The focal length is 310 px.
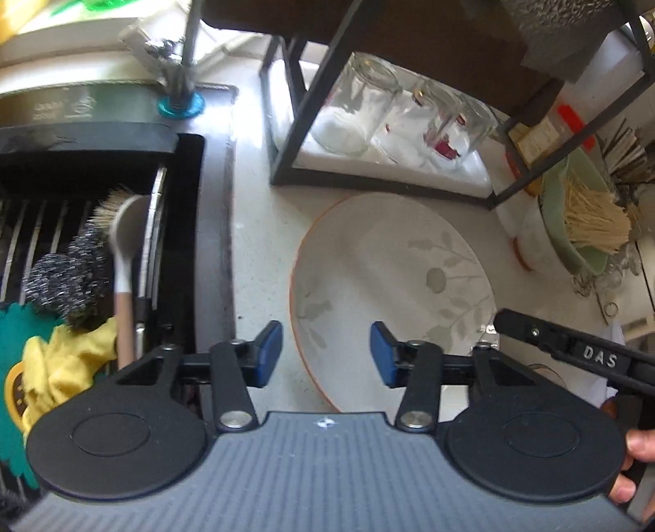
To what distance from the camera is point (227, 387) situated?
0.072m

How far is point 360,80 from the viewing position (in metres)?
0.233

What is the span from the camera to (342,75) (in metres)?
0.230

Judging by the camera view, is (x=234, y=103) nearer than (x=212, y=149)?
No

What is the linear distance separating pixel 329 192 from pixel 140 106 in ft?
0.648

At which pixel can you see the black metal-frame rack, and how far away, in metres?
(295, 123), 0.183 metres

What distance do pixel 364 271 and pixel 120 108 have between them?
0.267 meters

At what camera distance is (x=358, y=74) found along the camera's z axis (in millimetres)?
226

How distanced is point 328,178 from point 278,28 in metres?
0.134

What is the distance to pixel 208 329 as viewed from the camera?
0.181m

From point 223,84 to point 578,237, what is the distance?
43.4 cm

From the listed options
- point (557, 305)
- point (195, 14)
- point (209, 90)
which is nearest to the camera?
point (195, 14)

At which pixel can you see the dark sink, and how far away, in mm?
(183, 204), 221 mm

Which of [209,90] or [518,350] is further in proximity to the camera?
[518,350]

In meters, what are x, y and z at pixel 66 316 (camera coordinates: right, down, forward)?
(-0.213, 0.048, 0.180)

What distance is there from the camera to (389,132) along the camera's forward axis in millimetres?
302

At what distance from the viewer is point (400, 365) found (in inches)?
3.95

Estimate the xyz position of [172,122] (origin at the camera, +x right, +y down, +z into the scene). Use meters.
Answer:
(-0.135, -0.119, 0.227)

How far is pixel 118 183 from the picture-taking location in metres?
0.216
